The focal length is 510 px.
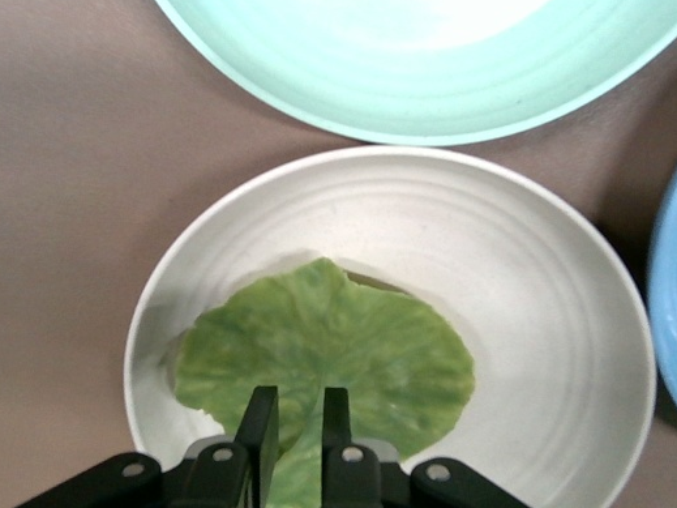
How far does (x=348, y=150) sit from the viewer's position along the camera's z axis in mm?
158

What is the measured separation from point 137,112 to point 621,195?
0.183 metres

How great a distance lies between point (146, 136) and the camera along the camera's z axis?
7.35 inches

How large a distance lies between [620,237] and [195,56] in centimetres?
17.2

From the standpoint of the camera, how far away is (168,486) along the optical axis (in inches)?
4.46

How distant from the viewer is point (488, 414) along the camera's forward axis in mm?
215

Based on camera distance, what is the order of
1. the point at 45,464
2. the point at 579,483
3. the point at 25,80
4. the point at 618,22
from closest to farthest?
the point at 618,22 < the point at 25,80 < the point at 579,483 < the point at 45,464

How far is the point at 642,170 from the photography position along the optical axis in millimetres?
186

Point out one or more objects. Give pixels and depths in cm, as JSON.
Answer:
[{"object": "lettuce", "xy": [341, 348], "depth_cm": 19.5}, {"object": "beige plate", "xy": [535, 315], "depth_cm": 19.8}]

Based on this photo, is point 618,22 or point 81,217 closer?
point 618,22

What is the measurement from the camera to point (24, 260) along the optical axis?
0.203 m

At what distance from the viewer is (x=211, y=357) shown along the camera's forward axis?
0.198 m

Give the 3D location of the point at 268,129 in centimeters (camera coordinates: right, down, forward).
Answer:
(-2.6, -4.6, 18.5)

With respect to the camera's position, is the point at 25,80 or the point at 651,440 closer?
the point at 25,80

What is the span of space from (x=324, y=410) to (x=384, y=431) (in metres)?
0.073

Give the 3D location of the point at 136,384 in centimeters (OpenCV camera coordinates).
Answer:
(-7.7, 4.9, 19.1)

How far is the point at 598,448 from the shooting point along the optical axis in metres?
0.202

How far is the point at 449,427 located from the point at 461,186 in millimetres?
97
